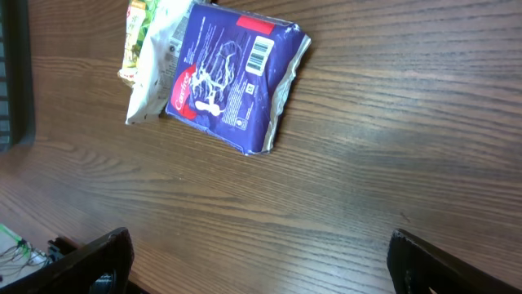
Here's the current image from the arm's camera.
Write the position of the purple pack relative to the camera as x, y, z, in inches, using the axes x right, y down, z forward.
-0.6, -3.6, 9.7

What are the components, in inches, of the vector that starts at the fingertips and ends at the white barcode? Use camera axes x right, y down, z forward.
0.2, -5.0, 5.7

